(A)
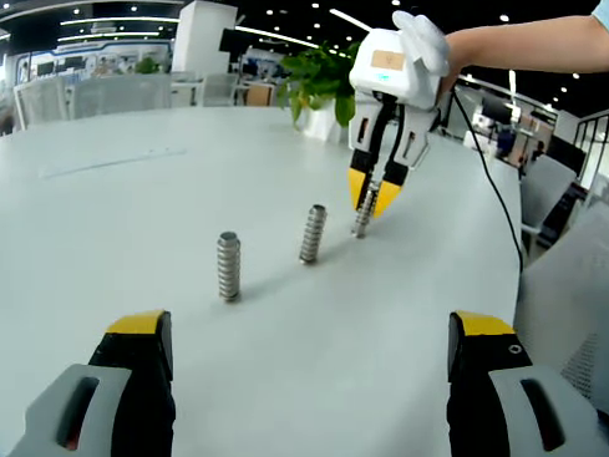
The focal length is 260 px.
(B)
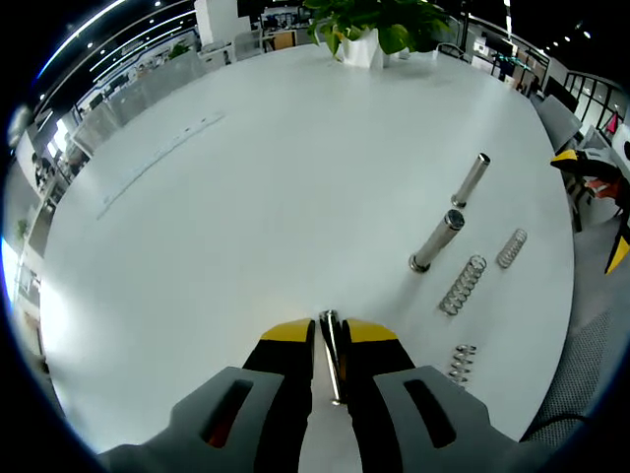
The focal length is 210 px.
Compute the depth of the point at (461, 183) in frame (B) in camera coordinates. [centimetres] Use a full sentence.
The depth of the point at (461, 183) in frame (B) is 18.3 centimetres.
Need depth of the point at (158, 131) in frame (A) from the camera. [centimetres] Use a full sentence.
From where the picture was taken, the point at (158, 131) in frame (A) is about 57.9 centimetres away.
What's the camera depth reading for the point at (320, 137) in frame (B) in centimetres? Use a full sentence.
The point at (320, 137) in frame (B) lies at roughly 22.9 centimetres from the camera.
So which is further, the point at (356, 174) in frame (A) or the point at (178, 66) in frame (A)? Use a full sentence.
Given the point at (356, 174) in frame (A) and the point at (178, 66) in frame (A), the farther one from the lens is the point at (178, 66) in frame (A).
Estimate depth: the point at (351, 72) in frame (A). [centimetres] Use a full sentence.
The point at (351, 72) in frame (A) is at a depth of 18.1 centimetres.
